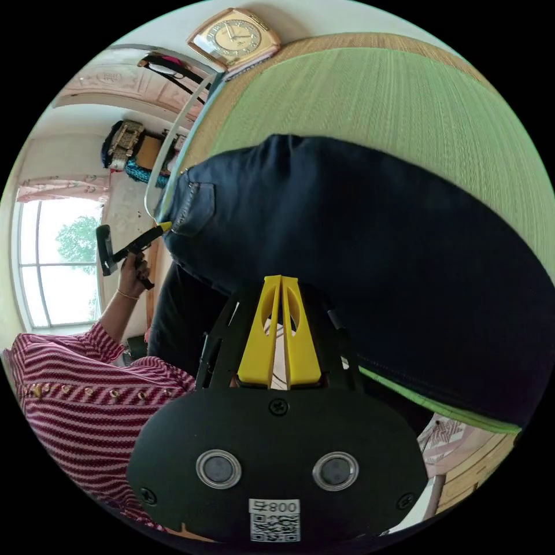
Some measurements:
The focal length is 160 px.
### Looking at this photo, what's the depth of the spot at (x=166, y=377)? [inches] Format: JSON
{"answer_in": 13.4}

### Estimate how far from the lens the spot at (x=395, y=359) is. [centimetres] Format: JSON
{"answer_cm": 18.2}

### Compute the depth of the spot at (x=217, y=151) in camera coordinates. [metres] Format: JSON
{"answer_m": 0.453}

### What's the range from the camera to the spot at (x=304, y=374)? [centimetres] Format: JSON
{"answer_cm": 6.1}

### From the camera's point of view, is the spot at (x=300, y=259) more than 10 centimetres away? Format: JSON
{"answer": true}

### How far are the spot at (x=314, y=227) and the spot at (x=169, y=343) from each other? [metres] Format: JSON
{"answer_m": 0.524}

